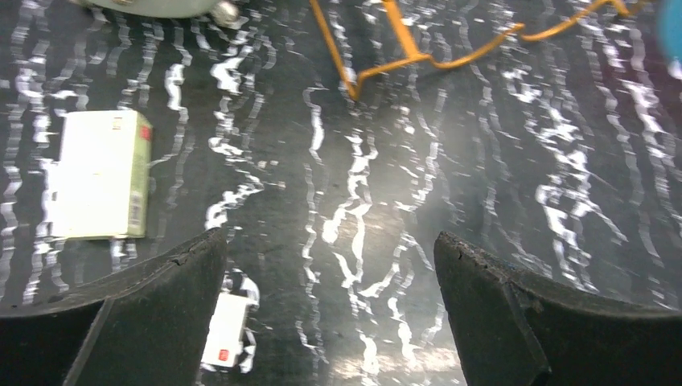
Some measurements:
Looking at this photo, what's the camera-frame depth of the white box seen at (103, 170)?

29.1 cm

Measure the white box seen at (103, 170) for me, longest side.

11.3 cm

